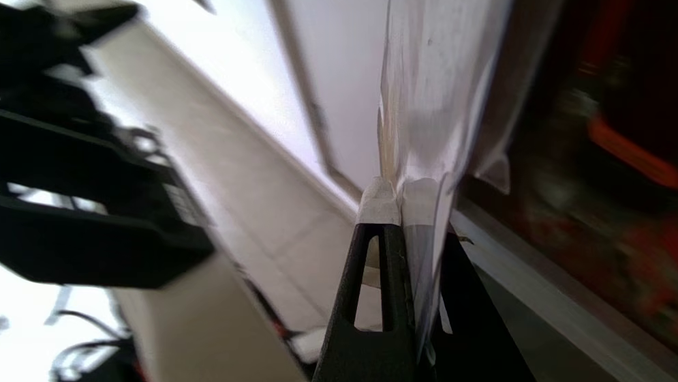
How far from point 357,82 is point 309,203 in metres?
0.788

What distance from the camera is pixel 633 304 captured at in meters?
0.376

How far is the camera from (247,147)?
1937 millimetres

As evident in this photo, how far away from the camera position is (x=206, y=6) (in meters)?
1.453

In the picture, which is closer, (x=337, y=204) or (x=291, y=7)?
(x=291, y=7)

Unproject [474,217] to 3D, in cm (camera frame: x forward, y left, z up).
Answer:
(45.6, -14.2, -2.8)

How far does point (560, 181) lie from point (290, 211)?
134.4 cm

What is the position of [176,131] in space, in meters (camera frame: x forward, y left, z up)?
(2.107, 0.752, 0.270)

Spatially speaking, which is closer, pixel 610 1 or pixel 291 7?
pixel 610 1

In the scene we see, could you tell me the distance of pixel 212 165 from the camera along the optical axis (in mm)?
1931

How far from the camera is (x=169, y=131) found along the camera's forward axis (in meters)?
2.092

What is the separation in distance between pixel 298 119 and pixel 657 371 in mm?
1149

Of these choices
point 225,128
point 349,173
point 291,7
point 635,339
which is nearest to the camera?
point 635,339

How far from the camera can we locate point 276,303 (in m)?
1.498

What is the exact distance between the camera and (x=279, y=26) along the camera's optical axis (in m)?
1.042

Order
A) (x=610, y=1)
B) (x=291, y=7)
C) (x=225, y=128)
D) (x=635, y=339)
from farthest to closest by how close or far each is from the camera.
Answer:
1. (x=225, y=128)
2. (x=291, y=7)
3. (x=635, y=339)
4. (x=610, y=1)

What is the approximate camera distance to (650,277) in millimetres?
369

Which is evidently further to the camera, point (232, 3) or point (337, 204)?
point (337, 204)

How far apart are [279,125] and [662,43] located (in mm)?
1401

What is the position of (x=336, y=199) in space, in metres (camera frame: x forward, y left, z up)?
(1.603, 0.006, -0.032)

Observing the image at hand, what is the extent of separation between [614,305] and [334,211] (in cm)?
129.8

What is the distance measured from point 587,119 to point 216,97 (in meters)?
2.028

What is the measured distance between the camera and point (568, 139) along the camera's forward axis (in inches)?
14.76
